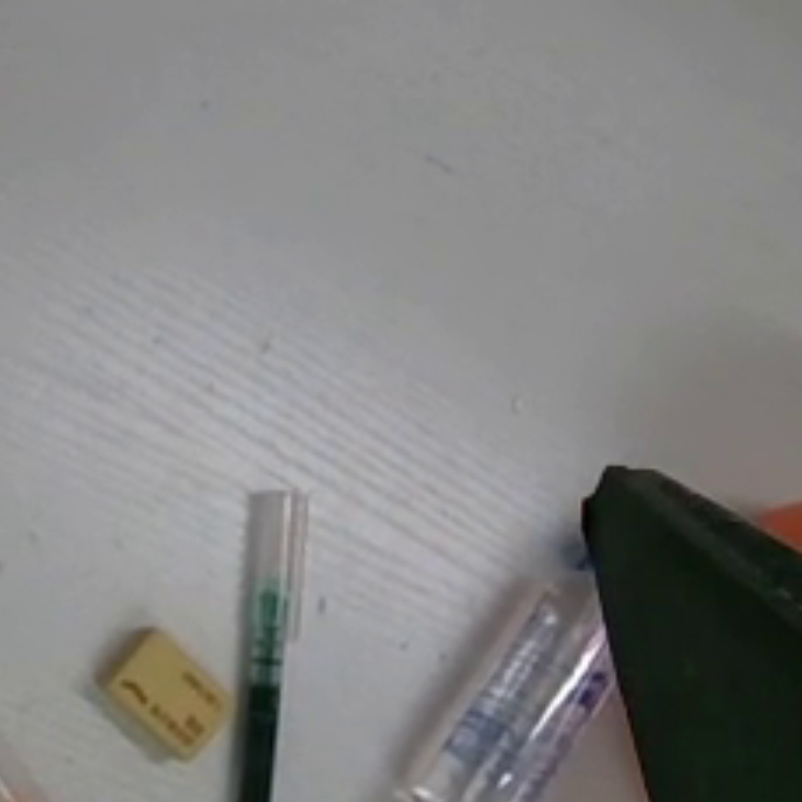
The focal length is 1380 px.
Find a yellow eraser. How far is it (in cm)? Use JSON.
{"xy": [166, 695], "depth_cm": 37.3}
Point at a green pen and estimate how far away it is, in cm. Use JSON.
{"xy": [281, 509], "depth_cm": 40.5}
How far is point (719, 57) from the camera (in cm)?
49.4
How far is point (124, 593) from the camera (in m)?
0.385
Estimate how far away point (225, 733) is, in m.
0.389
